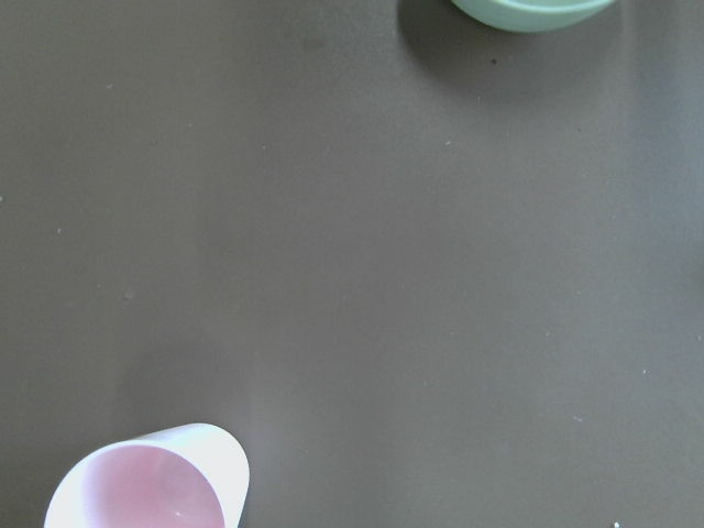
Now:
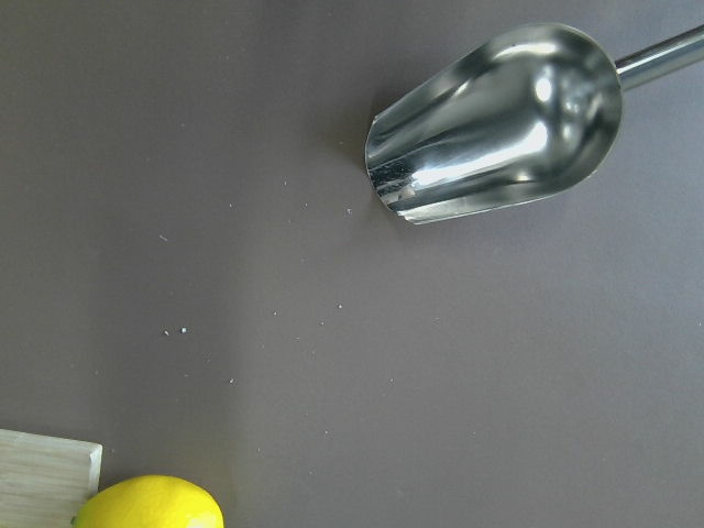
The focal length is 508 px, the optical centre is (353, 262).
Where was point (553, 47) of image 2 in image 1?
out of view
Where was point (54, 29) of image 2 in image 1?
[437, 217]
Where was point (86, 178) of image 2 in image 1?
[487, 365]
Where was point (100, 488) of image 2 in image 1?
out of view
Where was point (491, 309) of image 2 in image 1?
out of view
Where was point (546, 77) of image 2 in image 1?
out of view
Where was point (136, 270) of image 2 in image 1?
[553, 460]
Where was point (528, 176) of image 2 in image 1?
out of view
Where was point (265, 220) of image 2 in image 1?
[685, 382]
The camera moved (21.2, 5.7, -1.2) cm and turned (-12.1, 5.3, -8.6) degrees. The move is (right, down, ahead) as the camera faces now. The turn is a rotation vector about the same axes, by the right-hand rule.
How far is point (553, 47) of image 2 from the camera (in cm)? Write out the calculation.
Match in image 1: out of view, so can't triangulate
Depth: about 29.5 cm
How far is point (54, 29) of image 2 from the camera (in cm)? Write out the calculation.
Match in image 1: (437, 217)
Lens distortion: small
Corrected for the turn = (437, 217) rotated by (12.1, -5.3, 8.6) degrees = (406, 117)
Disparity in x = 406 - 54 = 352 px
Pixels from centre = 406 - 353 = 53 px
Depth = (focal length * move right - pixels from centre * move ahead) / disparity = (508 * 21.2 - 53 * (-1.2)) / 352 = (10769.6 - (-63.6)) / 352 = 10833.2 / 352 = 30.8 cm
